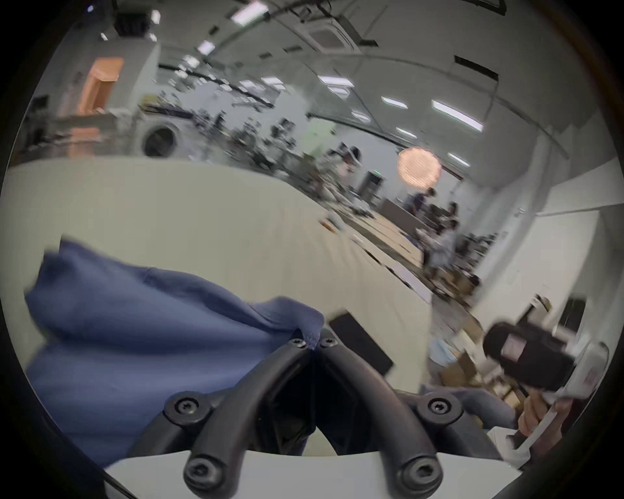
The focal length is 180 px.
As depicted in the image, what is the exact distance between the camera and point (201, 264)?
26.4cm

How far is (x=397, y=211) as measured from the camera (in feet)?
10.76

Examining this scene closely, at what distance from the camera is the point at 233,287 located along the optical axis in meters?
0.26

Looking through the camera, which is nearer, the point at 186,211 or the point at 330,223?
the point at 186,211

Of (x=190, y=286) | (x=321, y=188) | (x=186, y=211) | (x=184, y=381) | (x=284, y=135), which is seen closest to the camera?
(x=184, y=381)

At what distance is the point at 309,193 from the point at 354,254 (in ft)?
5.97

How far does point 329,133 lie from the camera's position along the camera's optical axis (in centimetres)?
466.5

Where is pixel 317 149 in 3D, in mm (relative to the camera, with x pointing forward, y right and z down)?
(4910, 150, -2958)

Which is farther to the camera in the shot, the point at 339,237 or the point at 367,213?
the point at 367,213

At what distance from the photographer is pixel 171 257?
239 millimetres

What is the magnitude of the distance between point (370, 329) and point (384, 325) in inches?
2.05

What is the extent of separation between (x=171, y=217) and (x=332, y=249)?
0.45 metres

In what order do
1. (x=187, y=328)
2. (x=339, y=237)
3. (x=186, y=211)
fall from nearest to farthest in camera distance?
(x=187, y=328), (x=186, y=211), (x=339, y=237)

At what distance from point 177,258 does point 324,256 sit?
0.35 meters

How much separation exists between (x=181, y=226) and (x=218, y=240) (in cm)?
8.8

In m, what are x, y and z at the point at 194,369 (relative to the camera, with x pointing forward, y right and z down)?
(0.110, -0.097, 0.098)

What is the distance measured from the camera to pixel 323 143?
4.80 metres

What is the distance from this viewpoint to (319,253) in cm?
50.0

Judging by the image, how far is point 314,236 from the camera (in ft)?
1.92

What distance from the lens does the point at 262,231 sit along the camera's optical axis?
453 mm

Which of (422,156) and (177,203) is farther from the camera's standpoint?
(422,156)

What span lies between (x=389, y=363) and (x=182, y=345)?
31.2cm

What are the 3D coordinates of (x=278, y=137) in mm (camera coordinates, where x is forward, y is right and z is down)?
(4320, -912, -3020)
